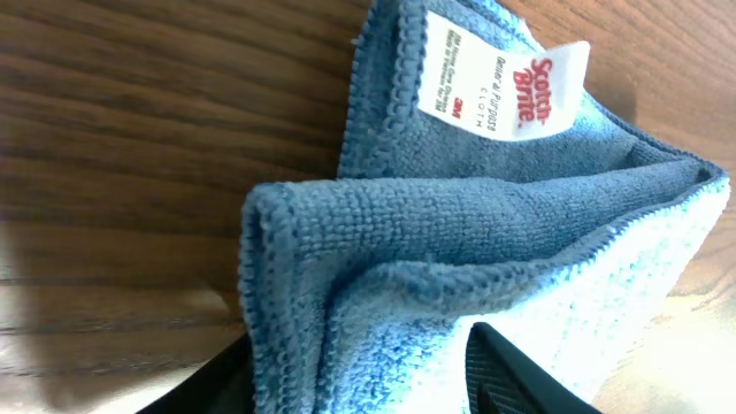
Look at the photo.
- Would the right arm have the shorter reach to the white tag at 501,93, if arms stood at the photo's left and right edges? Return JSON.
- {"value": "yes"}
- Would you be wrong to say the cloth at 530,236 is in neither the centre nor the left of the picture? Return JSON.
- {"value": "no"}
- Annotating this image, I draw a line starting at the gripper and ending at the white tag at 501,93. Does it head right or left? Return JSON.
- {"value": "right"}
